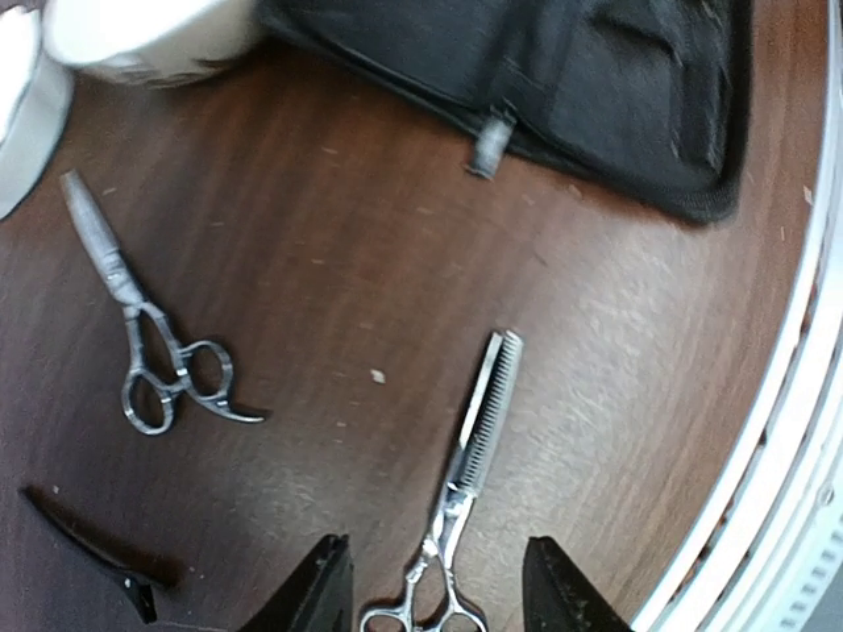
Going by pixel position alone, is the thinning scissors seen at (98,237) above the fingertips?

yes

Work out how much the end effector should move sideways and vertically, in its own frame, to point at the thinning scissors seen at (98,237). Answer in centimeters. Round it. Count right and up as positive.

-16, 6

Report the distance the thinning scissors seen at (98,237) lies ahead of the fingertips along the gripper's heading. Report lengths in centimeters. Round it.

11

